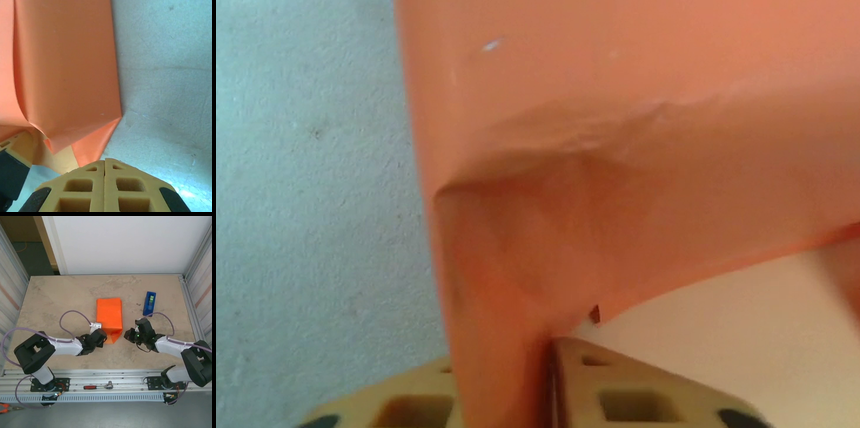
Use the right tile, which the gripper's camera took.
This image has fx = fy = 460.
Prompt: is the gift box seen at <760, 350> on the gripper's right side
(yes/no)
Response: yes

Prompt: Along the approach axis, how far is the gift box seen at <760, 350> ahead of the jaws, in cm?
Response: The gift box seen at <760, 350> is 1.3 cm ahead.

